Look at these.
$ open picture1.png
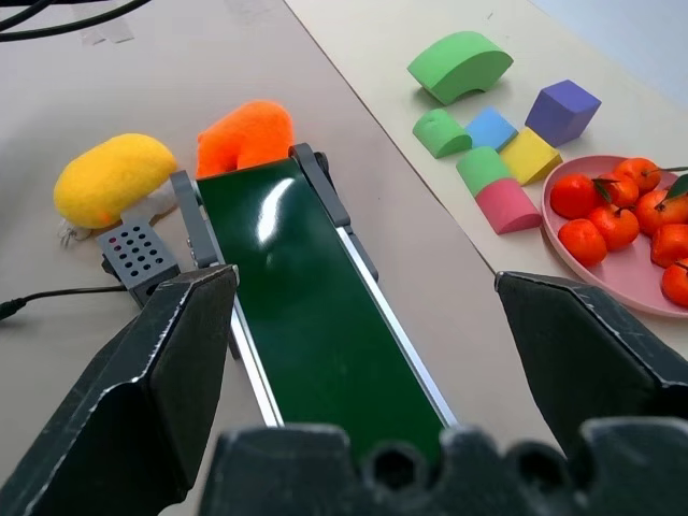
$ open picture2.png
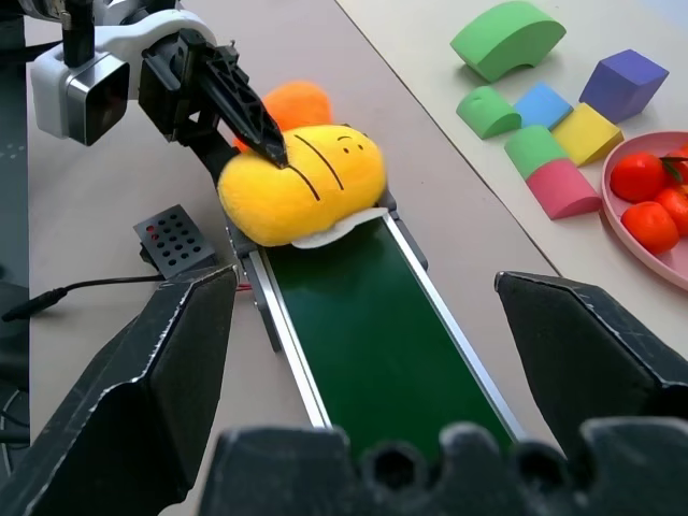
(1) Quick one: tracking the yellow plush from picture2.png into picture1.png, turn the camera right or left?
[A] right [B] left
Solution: B
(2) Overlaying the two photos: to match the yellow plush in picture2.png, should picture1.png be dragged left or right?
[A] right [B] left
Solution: A
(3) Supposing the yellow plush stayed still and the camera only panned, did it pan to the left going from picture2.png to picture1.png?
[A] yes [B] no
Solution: B
